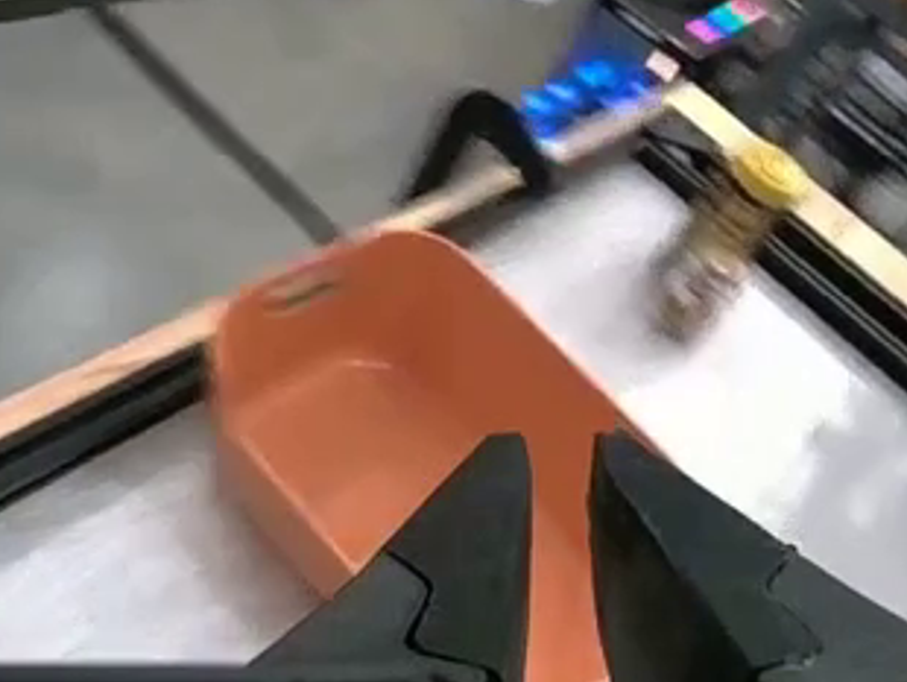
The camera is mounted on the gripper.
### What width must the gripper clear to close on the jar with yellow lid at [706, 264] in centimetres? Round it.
4

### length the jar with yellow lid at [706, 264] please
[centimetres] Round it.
13

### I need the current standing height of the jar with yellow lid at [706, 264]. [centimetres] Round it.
10

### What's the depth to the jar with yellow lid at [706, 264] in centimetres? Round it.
59

